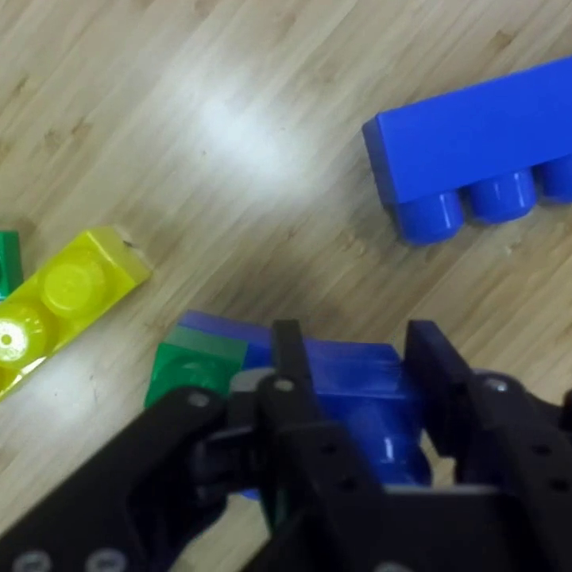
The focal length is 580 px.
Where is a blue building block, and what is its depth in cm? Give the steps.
Location: (530, 129)
Edge pixels: (522, 71), (561, 202)
Apparent size = √((561 - 522)² + (202 - 71)²) = 137 px
True size ≈ 5.7 cm
Distance = focal length · true size / apparent size = 580 · 5.7 / 137 = 24.1 cm
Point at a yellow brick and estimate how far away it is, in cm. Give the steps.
Location: (96, 271)
Edge pixels: (6, 298), (53, 354)
Apparent size = √((53 - 6)² + (354 - 298)²) = 73 px
True size ≈ 2.8 cm
Distance = focal length · true size / apparent size = 580 · 2.8 / 73 = 22.2 cm
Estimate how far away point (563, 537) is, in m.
0.075
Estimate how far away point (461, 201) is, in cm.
26.2
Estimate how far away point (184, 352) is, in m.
0.213
